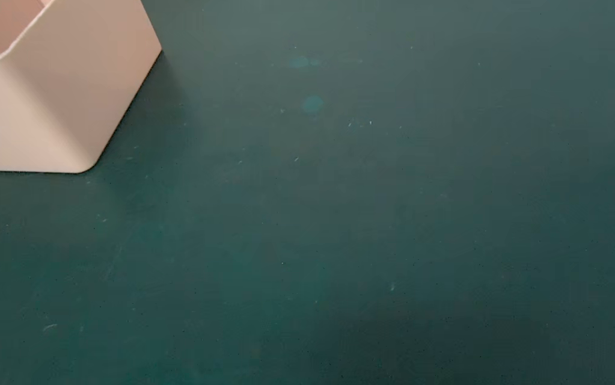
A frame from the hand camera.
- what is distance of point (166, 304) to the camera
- 7.8 inches.
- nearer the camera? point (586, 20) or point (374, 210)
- Point (374, 210).
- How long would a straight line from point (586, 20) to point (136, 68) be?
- 13.8 inches.
